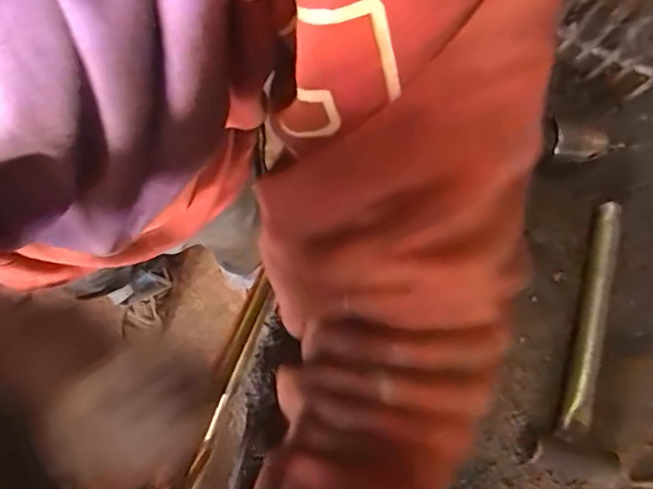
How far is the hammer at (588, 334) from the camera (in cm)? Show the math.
Edges: (620, 204), (549, 469)
Real size across the view ~ 24.2 cm
Size in the image = sqrt((620 - 549)**2 + (469 - 204)**2) = 274 px
Focal length ~ 510 px
Distance from the camera = focal length * real size / size in the image = 510 * 24.2 / 274 = 45.0 cm
